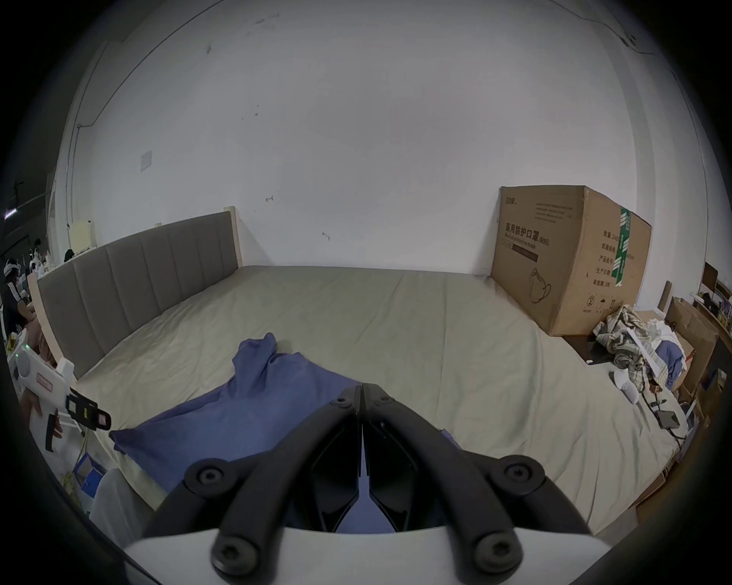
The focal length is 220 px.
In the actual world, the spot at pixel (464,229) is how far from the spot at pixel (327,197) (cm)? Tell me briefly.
Approximately 73.4cm.
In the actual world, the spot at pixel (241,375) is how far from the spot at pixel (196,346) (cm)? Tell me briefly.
Approximately 21.9cm.
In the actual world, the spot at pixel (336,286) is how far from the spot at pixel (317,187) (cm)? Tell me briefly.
Approximately 54.9cm.
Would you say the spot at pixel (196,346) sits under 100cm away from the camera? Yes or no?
yes
